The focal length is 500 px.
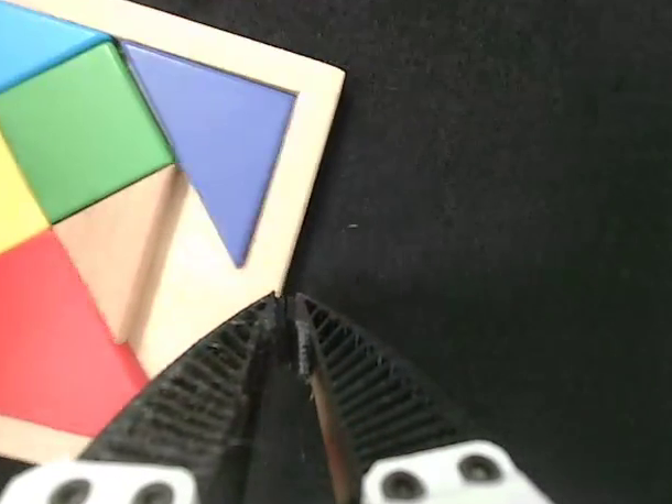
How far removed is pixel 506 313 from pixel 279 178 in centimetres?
7.5

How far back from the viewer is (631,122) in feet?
0.488

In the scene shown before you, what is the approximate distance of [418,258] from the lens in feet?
0.472

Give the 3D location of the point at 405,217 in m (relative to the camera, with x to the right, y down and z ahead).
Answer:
(0.020, -0.010, 0.143)

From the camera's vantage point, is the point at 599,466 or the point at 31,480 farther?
the point at 599,466

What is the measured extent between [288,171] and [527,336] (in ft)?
0.272

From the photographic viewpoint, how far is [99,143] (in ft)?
0.430

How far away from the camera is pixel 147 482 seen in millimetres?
74

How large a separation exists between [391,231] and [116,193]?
76mm

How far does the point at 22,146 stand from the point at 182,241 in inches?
1.87

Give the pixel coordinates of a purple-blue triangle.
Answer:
[218,135]

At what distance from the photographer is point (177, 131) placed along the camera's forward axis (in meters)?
0.133

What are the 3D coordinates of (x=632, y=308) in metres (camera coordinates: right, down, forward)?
(0.087, 0.017, 0.149)

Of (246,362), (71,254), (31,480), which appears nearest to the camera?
(31,480)

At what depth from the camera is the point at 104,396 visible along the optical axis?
0.133 metres

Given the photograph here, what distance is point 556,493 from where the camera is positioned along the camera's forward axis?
0.147 metres

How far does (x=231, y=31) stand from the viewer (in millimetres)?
140

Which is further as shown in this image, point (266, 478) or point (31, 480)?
point (266, 478)
